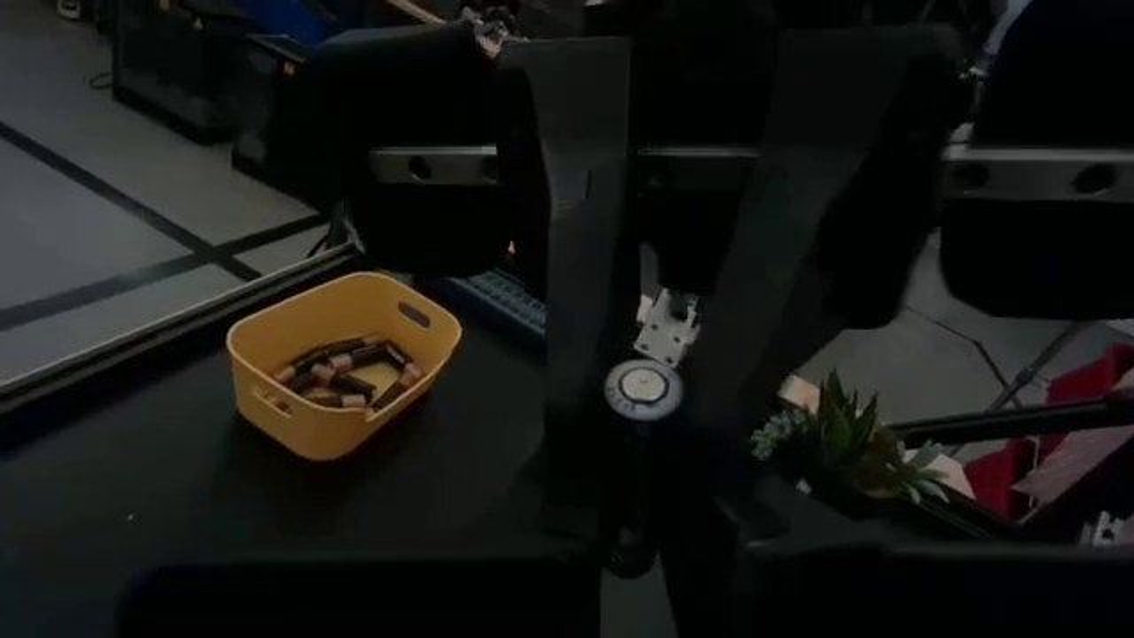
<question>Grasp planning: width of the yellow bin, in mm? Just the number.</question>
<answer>158</answer>
